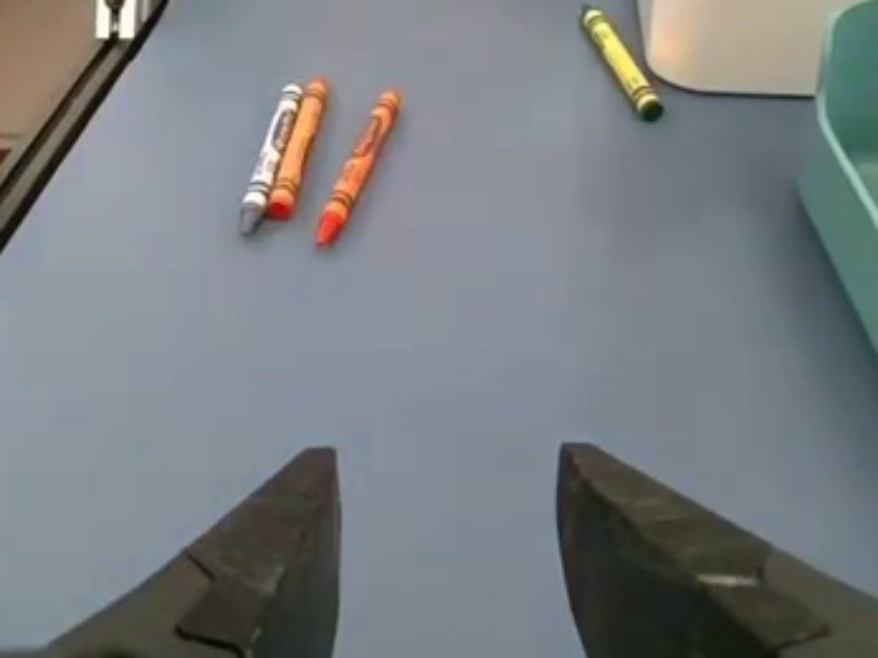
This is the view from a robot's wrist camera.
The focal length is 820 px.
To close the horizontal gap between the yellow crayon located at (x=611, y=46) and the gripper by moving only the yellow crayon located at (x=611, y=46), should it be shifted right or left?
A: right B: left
B
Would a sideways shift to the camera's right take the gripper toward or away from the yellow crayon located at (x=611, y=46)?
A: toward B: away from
A
